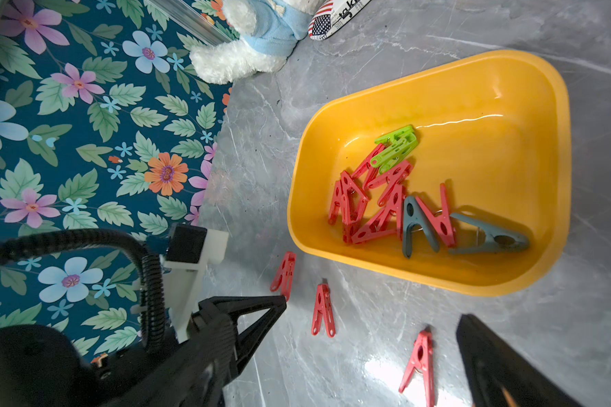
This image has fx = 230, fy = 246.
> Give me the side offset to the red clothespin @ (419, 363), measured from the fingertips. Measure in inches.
The TCP must translate sideways to align with the red clothespin @ (419, 363), by 2.8 in right.
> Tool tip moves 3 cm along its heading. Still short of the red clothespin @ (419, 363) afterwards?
Yes
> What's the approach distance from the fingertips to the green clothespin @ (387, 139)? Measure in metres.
The forward offset of the green clothespin @ (387, 139) from the gripper's fingertips along the approach axis is 0.214 m.
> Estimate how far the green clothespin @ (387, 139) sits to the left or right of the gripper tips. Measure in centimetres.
The lateral shift required before the jaws line up with the green clothespin @ (387, 139) is 5.8 cm right.
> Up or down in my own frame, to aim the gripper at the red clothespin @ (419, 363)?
In the gripper's own frame, pointing straight at the red clothespin @ (419, 363) requires the gripper to move down.
